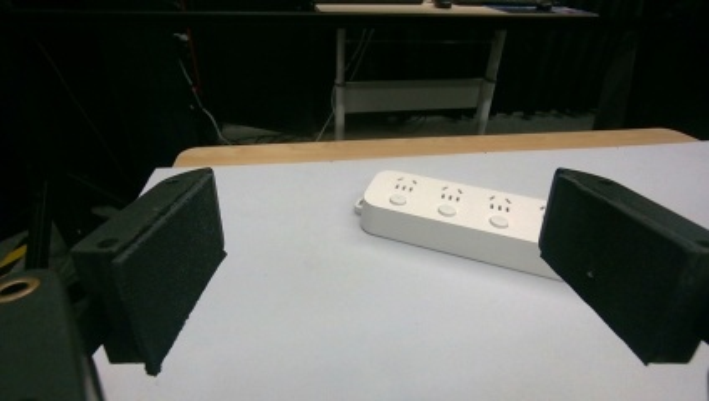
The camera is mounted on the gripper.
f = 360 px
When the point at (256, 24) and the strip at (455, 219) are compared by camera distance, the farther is the point at (256, 24).
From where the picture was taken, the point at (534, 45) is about 241.3 cm away.
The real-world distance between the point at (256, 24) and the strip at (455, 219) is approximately 101.5 cm.
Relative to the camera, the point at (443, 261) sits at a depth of 29.7 cm.
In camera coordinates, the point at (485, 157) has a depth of 46.3 cm.
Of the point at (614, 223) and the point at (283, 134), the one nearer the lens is the point at (614, 223).
